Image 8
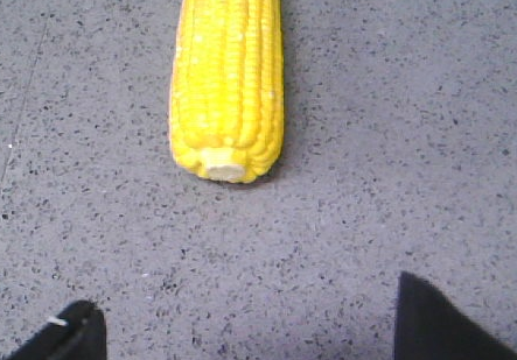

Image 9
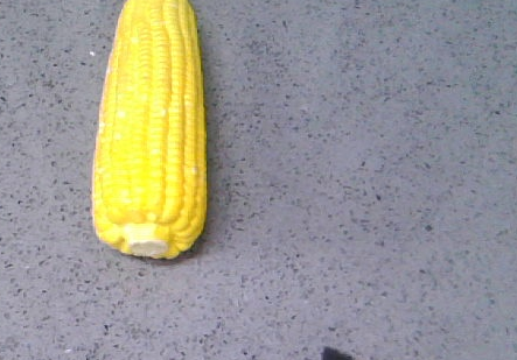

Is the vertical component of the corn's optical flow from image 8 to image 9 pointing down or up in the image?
down
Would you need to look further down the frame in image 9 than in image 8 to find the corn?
yes
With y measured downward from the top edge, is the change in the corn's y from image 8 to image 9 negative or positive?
positive
